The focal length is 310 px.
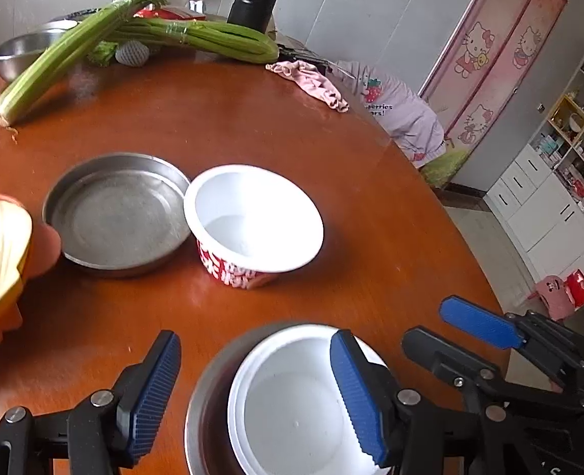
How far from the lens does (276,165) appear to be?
0.383 m

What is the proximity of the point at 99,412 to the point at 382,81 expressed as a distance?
4.644 ft

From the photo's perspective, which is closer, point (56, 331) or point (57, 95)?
point (56, 331)

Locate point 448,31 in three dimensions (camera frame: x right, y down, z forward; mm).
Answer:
(846, -1075, 1231)

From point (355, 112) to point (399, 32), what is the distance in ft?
3.252

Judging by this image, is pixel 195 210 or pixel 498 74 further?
pixel 498 74

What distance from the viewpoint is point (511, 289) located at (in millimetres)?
2015

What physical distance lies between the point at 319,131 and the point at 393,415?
47.5 centimetres

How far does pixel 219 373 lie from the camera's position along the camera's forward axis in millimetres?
155

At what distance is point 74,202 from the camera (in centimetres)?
23.3

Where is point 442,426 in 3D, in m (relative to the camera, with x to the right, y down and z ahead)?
(0.040, 0.047, 0.063)

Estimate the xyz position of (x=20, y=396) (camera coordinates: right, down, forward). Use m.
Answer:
(-0.172, 0.101, 0.124)

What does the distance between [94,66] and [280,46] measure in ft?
1.612

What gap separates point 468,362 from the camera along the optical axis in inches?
4.71

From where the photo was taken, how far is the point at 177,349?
0.356 feet

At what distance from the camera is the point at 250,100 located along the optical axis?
48.6cm

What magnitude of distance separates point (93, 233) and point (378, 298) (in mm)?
270

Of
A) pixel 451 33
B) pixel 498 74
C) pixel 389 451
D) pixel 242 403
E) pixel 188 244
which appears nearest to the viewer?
pixel 389 451

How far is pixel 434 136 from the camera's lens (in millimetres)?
1217

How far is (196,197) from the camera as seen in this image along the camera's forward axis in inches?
8.77

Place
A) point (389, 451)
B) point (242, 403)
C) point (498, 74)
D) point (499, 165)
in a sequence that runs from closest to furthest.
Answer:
1. point (389, 451)
2. point (242, 403)
3. point (498, 74)
4. point (499, 165)

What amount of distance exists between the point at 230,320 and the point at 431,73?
5.767 ft

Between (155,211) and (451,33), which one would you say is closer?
(155,211)
